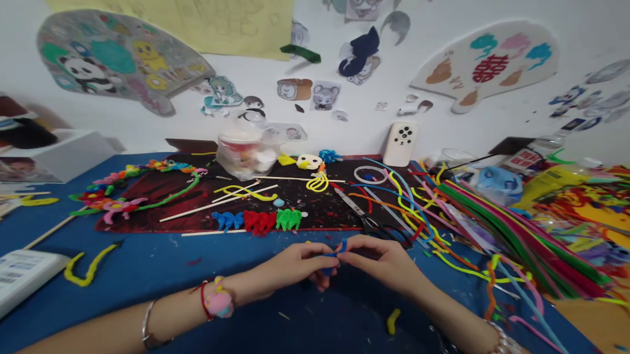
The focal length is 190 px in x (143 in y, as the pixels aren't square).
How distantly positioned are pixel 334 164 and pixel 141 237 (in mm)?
468

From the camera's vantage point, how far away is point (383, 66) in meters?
0.421

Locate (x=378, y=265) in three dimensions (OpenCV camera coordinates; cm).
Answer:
(7.8, 14.5, 23.7)

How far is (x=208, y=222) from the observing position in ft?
1.114

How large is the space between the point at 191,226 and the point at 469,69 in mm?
732

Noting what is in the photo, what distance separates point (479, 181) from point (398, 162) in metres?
0.248

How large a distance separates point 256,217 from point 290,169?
0.214 meters

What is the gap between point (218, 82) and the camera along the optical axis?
1.353 feet

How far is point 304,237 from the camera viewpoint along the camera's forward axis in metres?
0.342

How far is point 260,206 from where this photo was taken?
383 millimetres

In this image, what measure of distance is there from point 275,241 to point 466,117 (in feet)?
2.207

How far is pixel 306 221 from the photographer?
36.6cm

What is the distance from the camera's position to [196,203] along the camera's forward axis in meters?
0.370

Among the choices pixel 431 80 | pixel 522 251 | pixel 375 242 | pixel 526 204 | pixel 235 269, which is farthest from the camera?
pixel 526 204

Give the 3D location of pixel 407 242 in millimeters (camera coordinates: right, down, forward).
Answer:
(169, 160, 355)

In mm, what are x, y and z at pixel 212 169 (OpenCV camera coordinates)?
(-256, -24, 453)

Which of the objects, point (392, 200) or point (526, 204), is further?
point (526, 204)

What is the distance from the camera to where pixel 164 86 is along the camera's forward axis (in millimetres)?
401

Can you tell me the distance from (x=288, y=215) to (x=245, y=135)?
236 mm

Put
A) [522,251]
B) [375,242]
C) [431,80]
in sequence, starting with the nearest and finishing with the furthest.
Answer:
[375,242]
[522,251]
[431,80]

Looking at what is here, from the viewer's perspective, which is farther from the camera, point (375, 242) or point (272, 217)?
point (272, 217)

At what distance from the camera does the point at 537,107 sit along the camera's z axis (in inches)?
22.07

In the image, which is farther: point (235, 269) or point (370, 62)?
point (370, 62)
